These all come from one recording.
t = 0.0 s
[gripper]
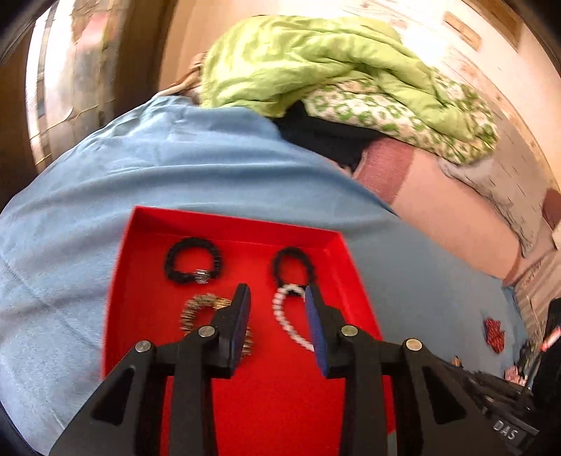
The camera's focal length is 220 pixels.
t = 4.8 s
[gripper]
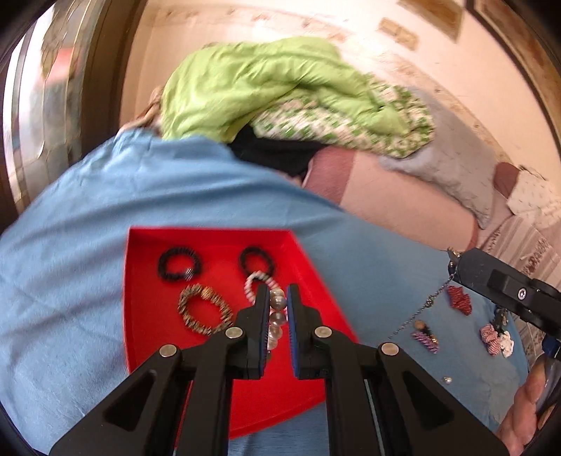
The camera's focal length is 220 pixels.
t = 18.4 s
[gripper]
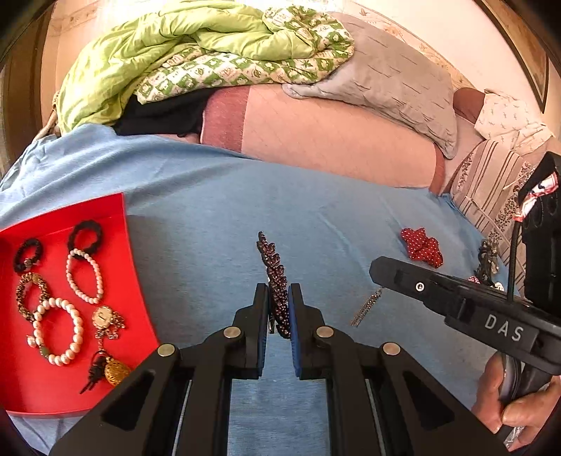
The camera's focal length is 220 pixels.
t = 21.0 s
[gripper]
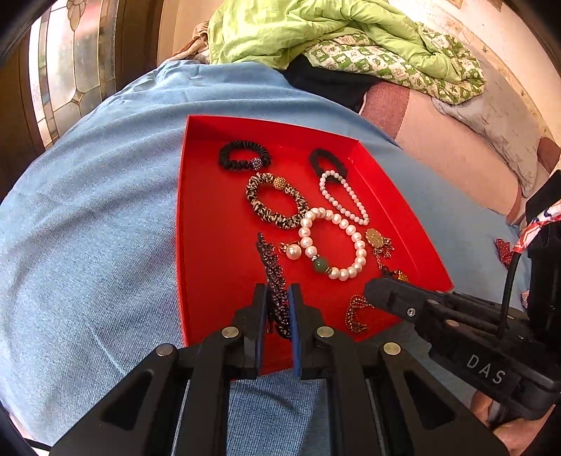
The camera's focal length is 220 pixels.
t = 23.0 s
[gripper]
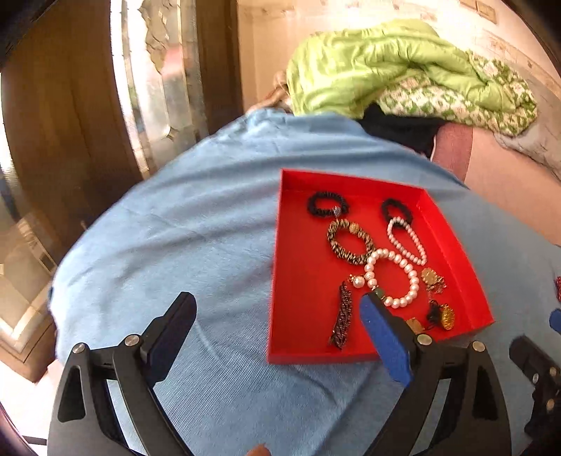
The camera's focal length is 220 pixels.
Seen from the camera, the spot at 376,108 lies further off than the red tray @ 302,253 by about 273 millimeters.
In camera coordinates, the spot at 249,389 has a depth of 133 millimeters.
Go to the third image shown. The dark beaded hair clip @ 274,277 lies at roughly 126 millimeters from the camera.
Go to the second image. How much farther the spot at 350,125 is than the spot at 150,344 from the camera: 354 millimeters.
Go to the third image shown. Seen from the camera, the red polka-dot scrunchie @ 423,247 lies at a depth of 318 millimeters.
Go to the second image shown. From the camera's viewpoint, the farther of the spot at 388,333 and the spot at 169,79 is the spot at 169,79.
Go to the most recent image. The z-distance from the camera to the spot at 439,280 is 196 millimeters.
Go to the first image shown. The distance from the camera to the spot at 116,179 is 208 millimeters.
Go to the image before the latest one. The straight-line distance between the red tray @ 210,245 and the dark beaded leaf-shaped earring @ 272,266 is 51 millimeters.
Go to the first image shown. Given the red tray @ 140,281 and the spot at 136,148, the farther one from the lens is the spot at 136,148.
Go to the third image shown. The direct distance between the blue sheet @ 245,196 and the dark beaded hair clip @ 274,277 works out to 240 millimeters.
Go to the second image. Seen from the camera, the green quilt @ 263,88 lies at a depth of 475 millimeters.
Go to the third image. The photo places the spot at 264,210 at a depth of 326 millimeters.
